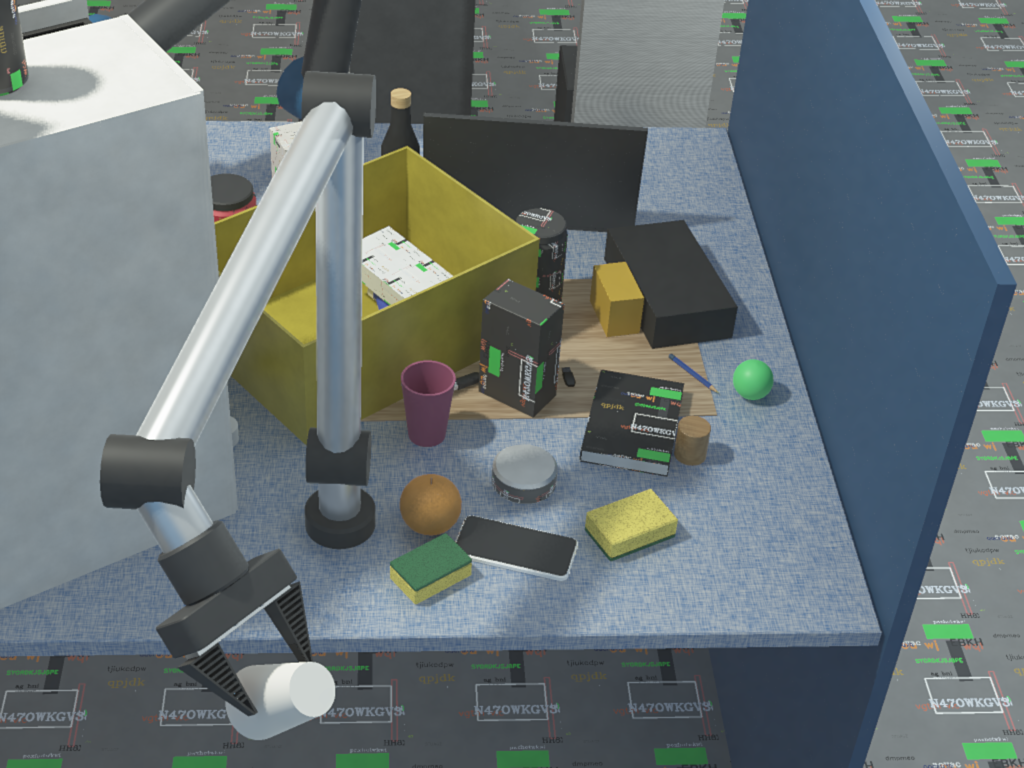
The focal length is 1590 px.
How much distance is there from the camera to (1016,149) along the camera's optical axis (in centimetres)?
444.0

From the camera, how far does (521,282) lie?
2251mm

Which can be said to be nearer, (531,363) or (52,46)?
(52,46)

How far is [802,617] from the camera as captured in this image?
1942 mm

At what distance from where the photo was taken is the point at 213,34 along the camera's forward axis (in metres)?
4.704

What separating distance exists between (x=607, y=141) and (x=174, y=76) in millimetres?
894

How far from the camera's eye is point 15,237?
1.607 meters

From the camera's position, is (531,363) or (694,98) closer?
(531,363)

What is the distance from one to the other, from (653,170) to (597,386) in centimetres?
61.2

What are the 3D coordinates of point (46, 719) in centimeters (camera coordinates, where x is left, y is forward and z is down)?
(81.6, 279.3, 58.8)

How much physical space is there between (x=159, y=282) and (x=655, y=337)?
0.819 meters

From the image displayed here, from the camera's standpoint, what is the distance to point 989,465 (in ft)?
11.251

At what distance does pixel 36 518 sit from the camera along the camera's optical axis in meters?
1.838

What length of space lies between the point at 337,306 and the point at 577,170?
2.442 ft

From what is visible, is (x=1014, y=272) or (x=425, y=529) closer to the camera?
(x=425, y=529)

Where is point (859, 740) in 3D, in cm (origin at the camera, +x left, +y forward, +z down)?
(-44.7, 205.3, 45.9)

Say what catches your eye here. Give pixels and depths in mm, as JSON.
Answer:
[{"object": "ball", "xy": [753, 379], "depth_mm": 2212}, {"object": "block", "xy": [616, 299], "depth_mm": 2300}]

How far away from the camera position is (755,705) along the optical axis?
261.4 cm
